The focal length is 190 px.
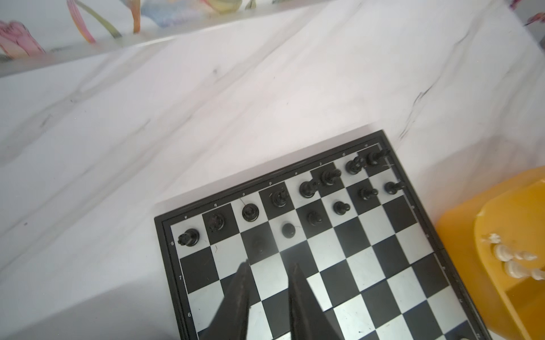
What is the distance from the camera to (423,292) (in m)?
0.223

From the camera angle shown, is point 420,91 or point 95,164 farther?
point 420,91

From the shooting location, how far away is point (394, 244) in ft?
0.768

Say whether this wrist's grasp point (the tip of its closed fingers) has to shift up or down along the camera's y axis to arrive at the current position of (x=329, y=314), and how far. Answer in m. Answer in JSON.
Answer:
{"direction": "down", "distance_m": 0.103}

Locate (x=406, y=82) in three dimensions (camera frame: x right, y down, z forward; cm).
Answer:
(23.0, -13.0, 32.1)

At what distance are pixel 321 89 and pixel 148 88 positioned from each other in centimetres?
26.4

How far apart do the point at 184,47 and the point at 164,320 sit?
0.353m

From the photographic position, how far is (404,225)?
0.241 metres

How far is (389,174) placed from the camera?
0.256 m

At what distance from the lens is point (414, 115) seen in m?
0.306

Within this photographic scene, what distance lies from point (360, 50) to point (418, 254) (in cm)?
30.5

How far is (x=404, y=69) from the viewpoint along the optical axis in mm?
327

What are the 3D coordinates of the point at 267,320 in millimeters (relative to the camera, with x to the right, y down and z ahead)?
(-2, 156, 204)

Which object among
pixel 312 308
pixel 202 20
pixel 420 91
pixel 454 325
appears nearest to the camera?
pixel 312 308

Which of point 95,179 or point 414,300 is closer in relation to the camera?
point 414,300

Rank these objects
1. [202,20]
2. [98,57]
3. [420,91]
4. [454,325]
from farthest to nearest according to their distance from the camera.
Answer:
1. [202,20]
2. [420,91]
3. [98,57]
4. [454,325]

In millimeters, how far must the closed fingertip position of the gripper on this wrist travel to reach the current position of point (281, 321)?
154

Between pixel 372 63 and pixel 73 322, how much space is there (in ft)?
1.701

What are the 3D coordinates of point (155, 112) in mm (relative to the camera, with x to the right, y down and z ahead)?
(-165, -71, 276)

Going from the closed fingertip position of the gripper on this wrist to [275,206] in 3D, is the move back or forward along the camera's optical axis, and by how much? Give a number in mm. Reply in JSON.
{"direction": "forward", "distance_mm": 136}

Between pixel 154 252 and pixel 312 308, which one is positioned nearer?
pixel 312 308

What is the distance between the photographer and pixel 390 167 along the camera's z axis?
0.850ft

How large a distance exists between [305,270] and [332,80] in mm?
267

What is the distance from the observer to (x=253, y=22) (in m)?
0.329

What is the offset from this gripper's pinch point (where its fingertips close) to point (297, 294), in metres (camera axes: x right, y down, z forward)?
(0.011, -0.006, -0.023)

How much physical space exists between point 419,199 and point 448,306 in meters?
0.115

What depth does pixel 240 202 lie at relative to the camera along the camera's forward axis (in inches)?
9.16
